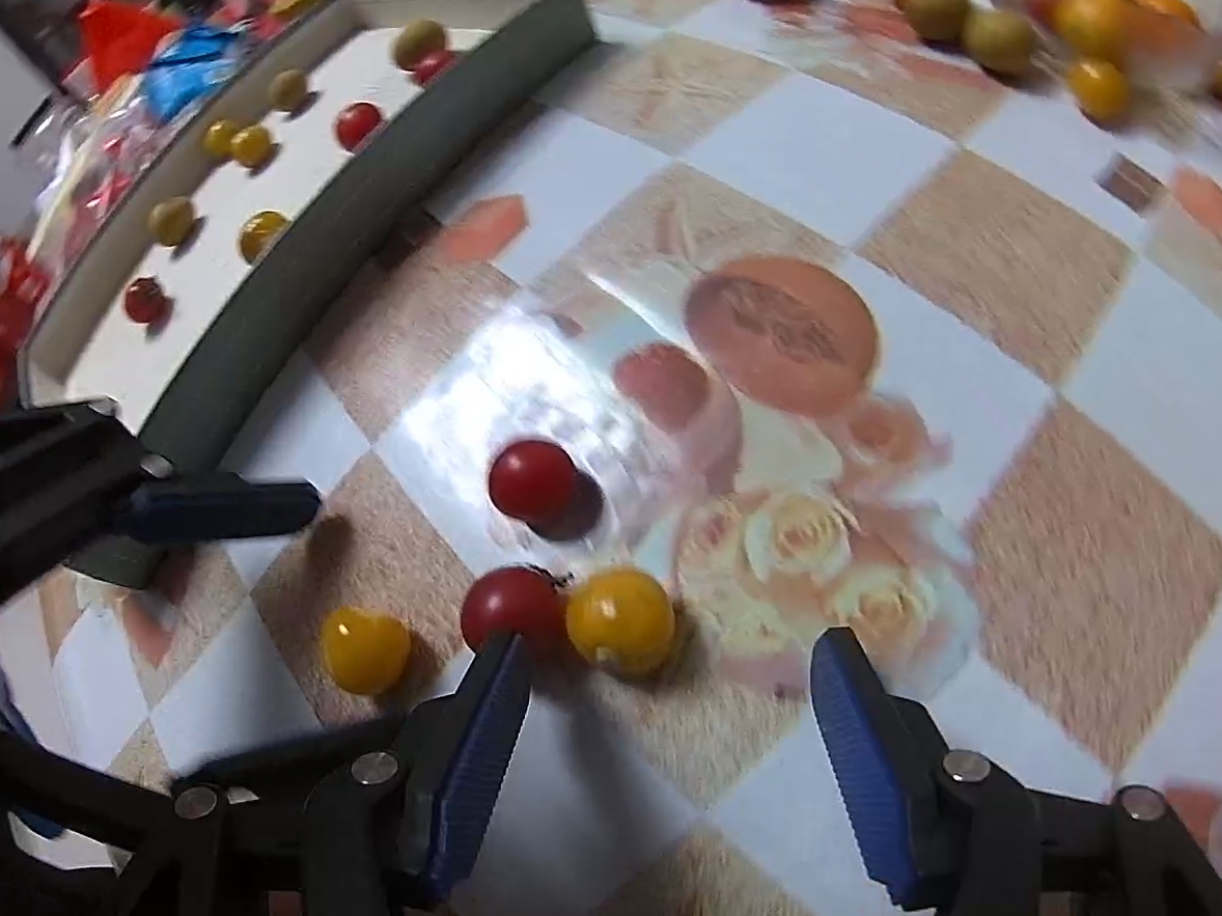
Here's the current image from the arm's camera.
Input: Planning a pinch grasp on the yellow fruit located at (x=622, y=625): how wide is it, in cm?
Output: 2.2
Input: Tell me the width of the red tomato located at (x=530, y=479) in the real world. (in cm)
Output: 2.0
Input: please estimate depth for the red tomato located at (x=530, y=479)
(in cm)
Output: 13.8
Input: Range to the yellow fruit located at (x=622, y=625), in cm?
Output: 11.9
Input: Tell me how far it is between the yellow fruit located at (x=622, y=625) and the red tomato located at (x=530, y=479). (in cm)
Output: 4.0
